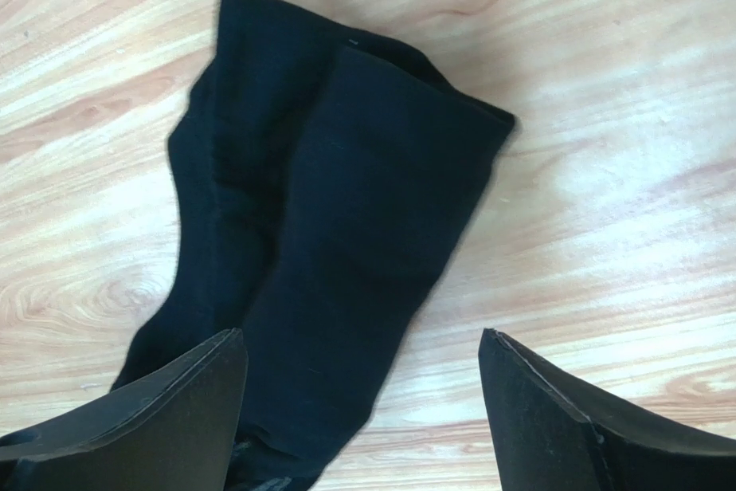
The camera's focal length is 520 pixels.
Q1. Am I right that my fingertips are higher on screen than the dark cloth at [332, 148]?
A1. No

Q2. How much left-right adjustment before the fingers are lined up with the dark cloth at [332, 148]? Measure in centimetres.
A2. Left 1.2 cm

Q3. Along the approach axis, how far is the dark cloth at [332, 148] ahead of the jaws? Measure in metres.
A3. Roughly 0.088 m

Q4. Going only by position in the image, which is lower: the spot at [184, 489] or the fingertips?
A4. The spot at [184, 489]

